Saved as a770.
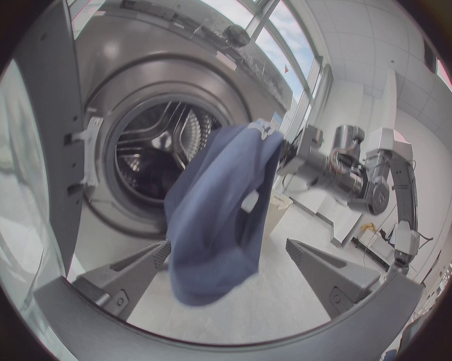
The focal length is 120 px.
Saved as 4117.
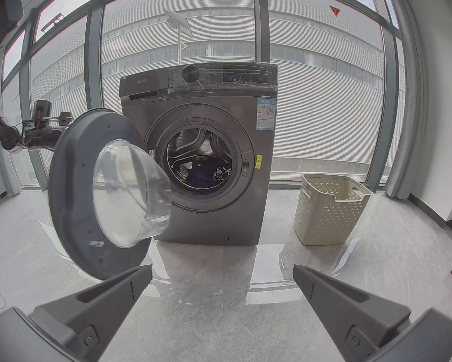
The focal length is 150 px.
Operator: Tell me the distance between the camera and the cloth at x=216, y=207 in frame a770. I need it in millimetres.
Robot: Approximately 125 mm.
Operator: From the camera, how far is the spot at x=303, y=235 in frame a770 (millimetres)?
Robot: Somewhere near 1185 mm.
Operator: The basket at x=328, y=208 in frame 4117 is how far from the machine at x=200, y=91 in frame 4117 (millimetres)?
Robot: Estimated: 755 mm.
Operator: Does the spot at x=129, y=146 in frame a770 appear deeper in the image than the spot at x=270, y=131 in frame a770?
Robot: yes
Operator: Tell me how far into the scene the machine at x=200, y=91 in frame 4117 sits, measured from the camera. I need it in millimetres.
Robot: I'd estimate 472 mm.
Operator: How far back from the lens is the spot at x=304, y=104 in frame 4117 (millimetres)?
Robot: Roughly 1163 mm from the viewpoint.
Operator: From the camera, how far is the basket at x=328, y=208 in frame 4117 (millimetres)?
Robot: About 654 mm from the camera.
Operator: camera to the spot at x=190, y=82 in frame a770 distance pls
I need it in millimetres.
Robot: That's 196 mm.
